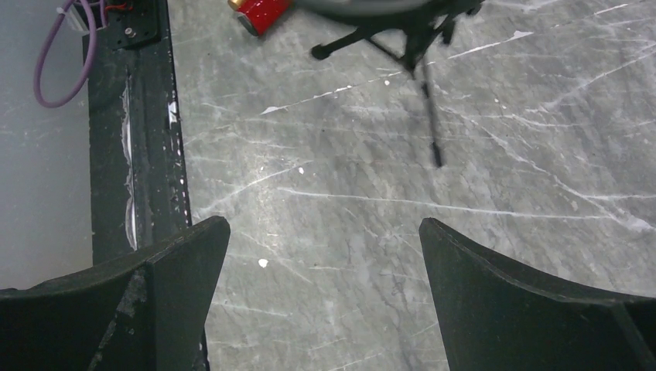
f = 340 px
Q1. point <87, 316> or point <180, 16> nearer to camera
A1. Point <87, 316>

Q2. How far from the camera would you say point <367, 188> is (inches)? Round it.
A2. About 14 in

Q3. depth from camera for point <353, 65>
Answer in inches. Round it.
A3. About 16 in

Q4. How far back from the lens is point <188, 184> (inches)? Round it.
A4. About 15 in

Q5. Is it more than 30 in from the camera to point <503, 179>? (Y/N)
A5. N

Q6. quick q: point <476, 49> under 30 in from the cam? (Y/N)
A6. Y

